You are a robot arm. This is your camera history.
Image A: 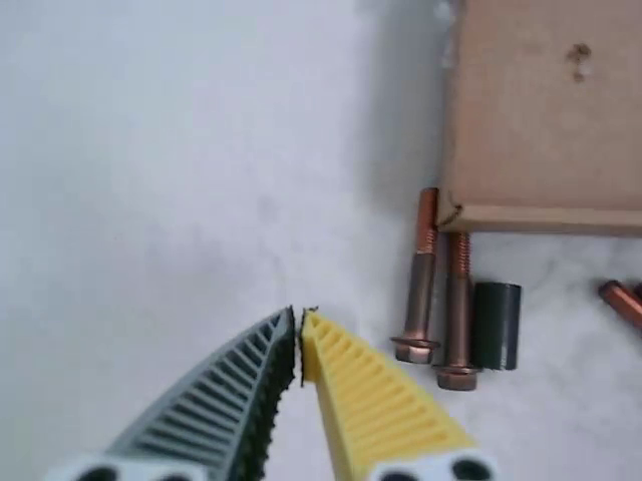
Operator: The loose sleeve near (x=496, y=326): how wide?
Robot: 0.018 meters
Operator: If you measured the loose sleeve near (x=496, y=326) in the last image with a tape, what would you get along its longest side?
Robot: 0.034 meters
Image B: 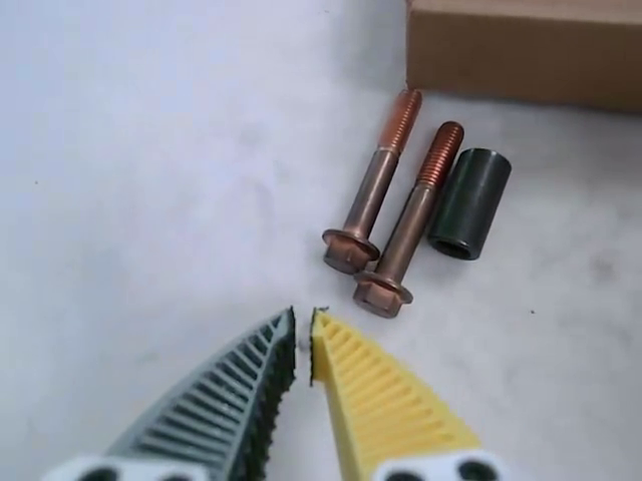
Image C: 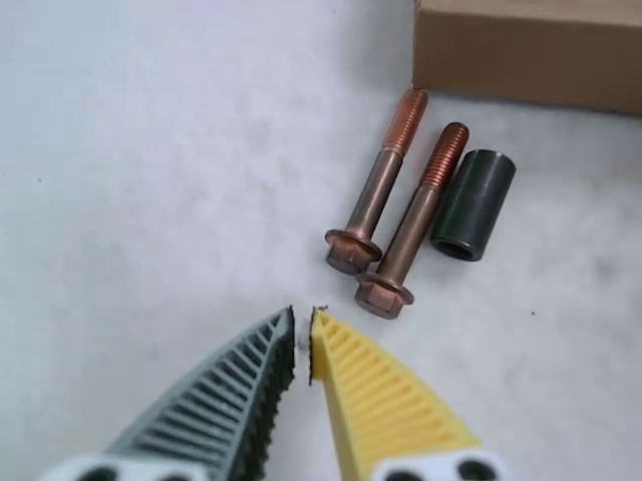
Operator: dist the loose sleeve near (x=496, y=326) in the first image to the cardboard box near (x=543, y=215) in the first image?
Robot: 0.050 meters
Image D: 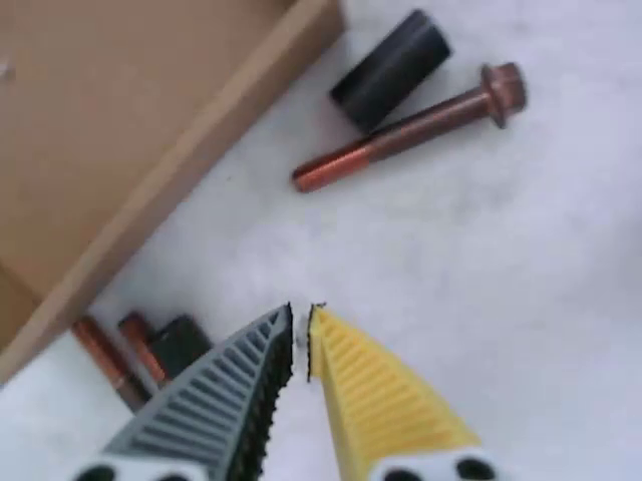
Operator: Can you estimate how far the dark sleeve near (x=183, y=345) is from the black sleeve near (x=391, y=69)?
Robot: 0.132 meters
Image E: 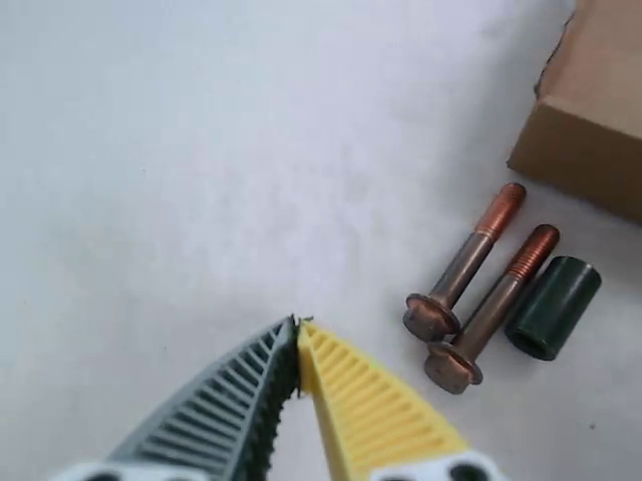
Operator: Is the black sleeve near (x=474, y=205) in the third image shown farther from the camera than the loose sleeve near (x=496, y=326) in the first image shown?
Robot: nope
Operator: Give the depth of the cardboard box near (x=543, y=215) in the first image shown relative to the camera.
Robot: 0.156 meters
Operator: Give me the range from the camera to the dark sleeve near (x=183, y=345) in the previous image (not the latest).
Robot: 0.185 meters
